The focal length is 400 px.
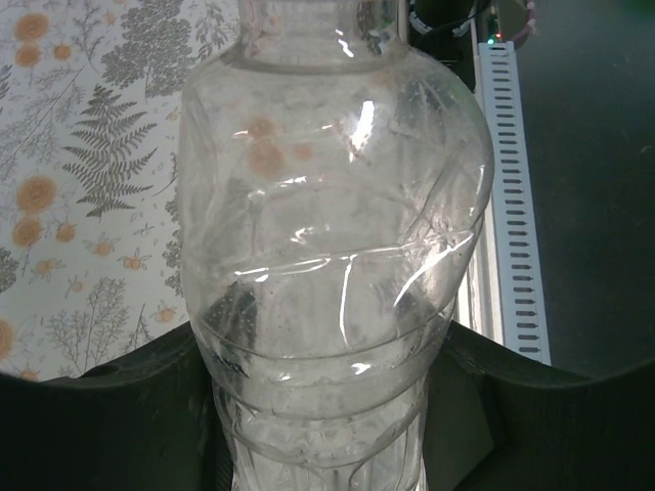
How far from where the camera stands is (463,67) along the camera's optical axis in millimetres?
434

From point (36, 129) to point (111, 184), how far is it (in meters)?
0.113

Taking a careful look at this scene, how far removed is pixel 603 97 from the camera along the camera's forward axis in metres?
0.431

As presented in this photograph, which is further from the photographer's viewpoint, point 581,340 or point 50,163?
point 50,163

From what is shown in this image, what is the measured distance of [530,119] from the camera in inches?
16.73

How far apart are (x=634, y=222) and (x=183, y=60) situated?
19.85 inches

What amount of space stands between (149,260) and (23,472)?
373 millimetres

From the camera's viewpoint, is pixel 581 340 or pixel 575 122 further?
pixel 575 122

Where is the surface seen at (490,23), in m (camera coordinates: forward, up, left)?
(0.464, 0.262, -0.196)

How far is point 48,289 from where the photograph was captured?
380mm

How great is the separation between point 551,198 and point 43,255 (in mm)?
507

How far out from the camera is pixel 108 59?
451 millimetres

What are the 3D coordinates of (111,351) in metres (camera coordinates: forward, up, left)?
(0.364, -0.096, 0.194)

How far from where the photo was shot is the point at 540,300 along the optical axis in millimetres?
373

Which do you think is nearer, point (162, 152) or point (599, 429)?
point (599, 429)

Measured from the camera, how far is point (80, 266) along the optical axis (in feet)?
1.267

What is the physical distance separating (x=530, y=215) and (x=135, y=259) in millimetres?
391

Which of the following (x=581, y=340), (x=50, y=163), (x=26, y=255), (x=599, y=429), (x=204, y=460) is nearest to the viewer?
(x=599, y=429)

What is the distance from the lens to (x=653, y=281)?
37.6 centimetres

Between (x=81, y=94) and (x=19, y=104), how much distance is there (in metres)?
0.067

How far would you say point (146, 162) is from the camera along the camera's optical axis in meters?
0.415

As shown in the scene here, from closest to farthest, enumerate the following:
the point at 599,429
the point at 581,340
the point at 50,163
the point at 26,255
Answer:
the point at 599,429, the point at 581,340, the point at 26,255, the point at 50,163

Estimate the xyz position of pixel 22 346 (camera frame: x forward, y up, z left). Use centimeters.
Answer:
(36.6, -9.2, 27.8)
